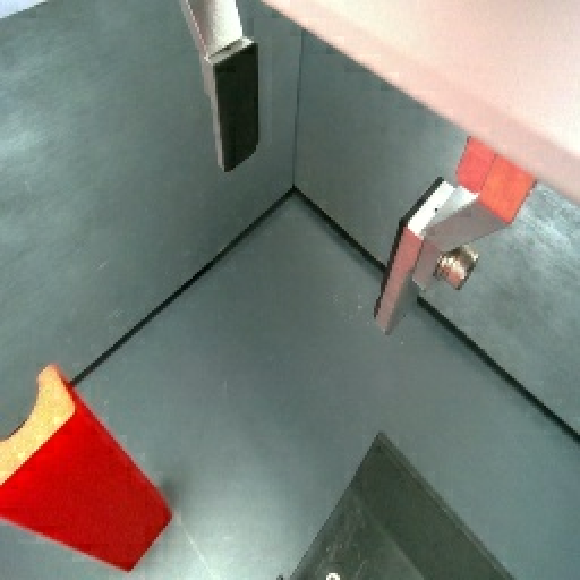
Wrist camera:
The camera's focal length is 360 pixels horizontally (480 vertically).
Operator: Please tell me the depth of the surface at <225, 78> as seen from the camera. Report lengths in centimeters. Round it.
Robot: 12
Operator: Along the viewing direction, how far away is the surface at <558, 384>? Report lengths in centimeters. Round it.
Robot: 28
Operator: I'd like the distance from the camera to the surface at <234, 82>. Report lengths in centimeters. Round it.
Robot: 12
